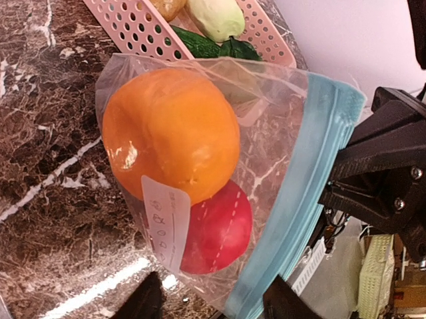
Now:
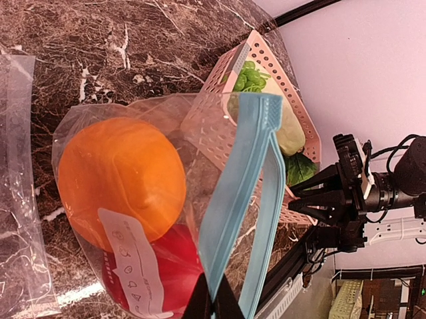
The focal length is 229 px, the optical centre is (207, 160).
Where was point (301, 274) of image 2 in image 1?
[322, 239]
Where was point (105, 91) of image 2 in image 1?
[27, 77]
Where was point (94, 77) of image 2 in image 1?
[14, 66]
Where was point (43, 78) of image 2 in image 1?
out of view
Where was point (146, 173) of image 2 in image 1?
moved
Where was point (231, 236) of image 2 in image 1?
moved
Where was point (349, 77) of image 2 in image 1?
[344, 10]
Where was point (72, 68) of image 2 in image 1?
out of view
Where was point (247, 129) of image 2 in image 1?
moved
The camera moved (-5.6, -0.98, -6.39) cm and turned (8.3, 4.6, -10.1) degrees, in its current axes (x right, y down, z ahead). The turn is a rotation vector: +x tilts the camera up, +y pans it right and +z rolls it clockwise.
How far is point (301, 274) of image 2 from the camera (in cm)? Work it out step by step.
In image 1: (322, 239)
Lens distortion: too large to triangulate
Depth ~ 47.8 cm
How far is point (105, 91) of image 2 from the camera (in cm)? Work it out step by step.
In image 1: (27, 77)
Lens distortion: too large to triangulate
Depth ~ 21.7 cm
